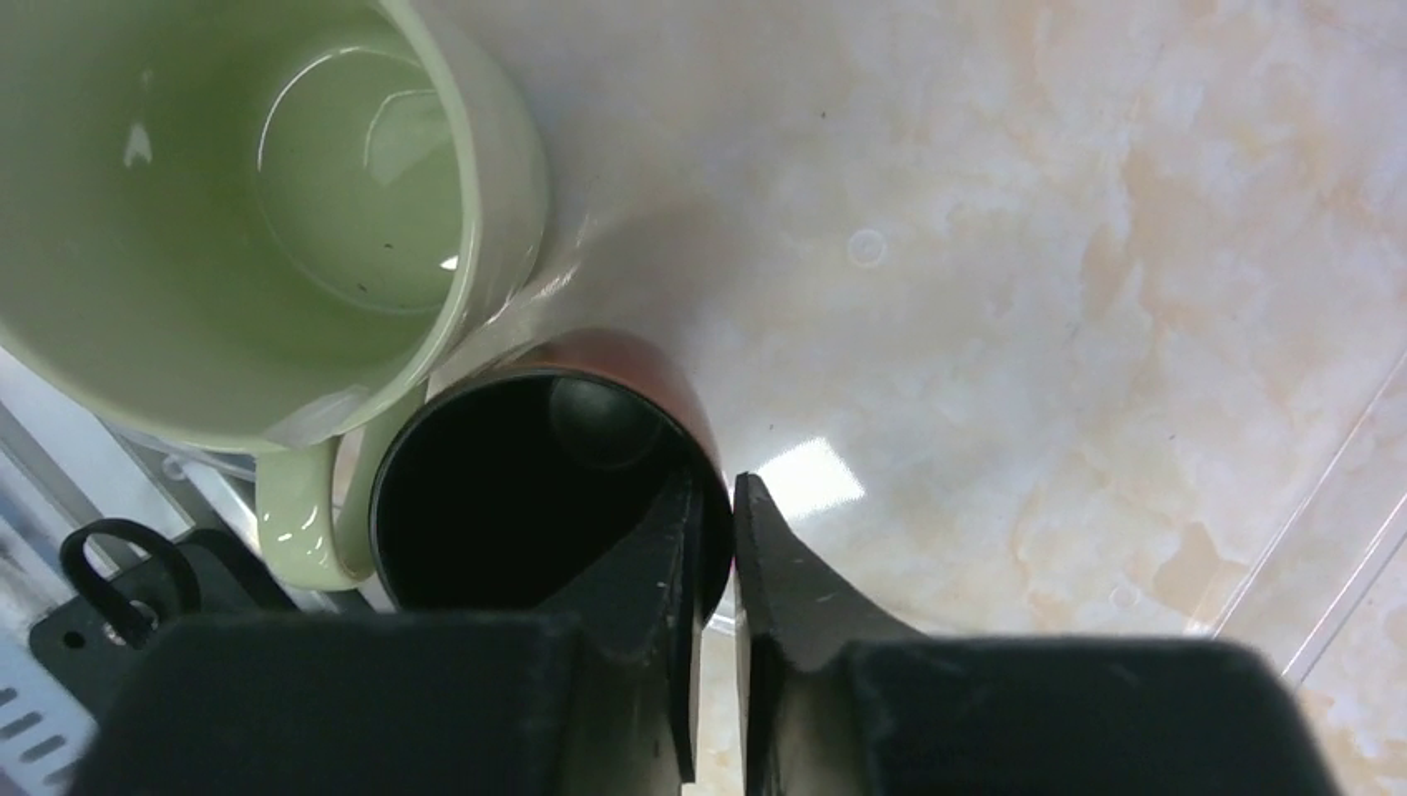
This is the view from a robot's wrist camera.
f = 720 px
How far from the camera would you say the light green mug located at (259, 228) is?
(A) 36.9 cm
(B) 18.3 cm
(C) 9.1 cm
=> (B) 18.3 cm
